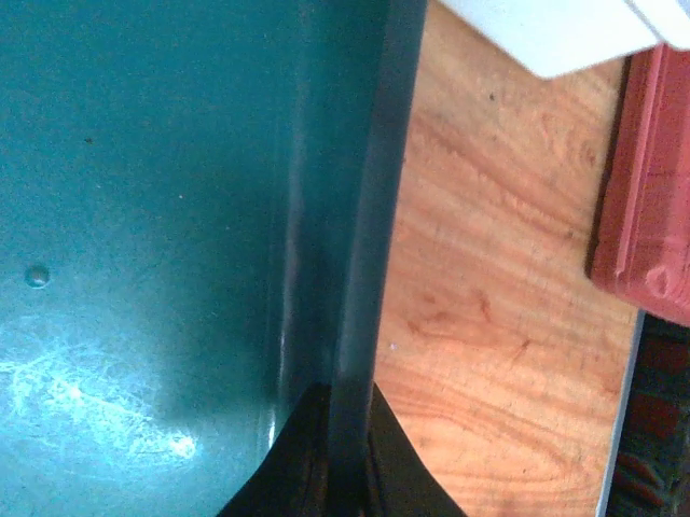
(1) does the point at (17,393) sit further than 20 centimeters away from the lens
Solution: No.
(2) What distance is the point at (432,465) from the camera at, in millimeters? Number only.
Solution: 70
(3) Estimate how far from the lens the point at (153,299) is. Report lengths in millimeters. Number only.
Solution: 117
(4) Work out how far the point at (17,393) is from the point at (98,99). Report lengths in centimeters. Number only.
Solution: 8.1
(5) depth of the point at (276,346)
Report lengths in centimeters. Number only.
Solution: 12.3
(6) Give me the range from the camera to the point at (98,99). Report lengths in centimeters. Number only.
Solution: 11.1
